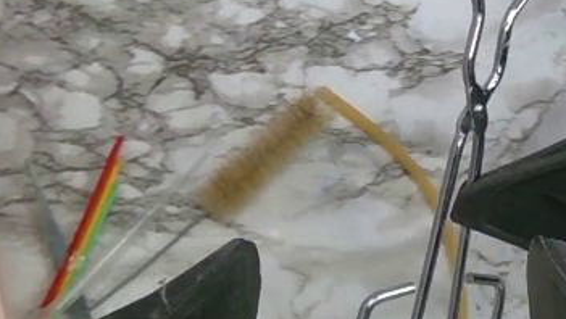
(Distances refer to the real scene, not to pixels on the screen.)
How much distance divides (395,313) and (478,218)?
18.3cm

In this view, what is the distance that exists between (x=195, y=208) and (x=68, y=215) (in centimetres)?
6.4

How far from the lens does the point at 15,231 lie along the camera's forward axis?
38.1 cm

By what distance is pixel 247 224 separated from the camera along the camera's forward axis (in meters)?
0.41

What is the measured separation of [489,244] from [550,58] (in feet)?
0.51

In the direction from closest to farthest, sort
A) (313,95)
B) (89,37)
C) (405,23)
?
1. (89,37)
2. (313,95)
3. (405,23)

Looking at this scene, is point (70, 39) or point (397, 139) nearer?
point (70, 39)

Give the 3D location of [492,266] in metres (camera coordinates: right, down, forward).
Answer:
(0.140, 0.072, 0.451)

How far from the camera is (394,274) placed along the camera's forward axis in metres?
0.43

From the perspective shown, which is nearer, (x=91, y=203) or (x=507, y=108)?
(x=91, y=203)

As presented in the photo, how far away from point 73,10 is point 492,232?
0.879 ft

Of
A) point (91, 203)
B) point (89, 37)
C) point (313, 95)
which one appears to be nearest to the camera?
point (91, 203)

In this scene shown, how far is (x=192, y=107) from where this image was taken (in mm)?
419

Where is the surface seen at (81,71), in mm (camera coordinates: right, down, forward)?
(-105, -47, 407)

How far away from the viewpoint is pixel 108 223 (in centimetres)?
39.4

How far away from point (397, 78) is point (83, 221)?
0.689 ft

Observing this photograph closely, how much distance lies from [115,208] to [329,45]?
0.16 meters

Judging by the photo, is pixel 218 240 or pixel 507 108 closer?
pixel 218 240

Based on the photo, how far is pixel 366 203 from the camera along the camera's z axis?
0.44 m

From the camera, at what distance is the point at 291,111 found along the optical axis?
17.12 inches

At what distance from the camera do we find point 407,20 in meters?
0.47

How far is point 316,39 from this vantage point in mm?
450

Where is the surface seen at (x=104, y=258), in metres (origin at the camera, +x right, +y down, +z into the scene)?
(-0.090, 0.052, 0.389)
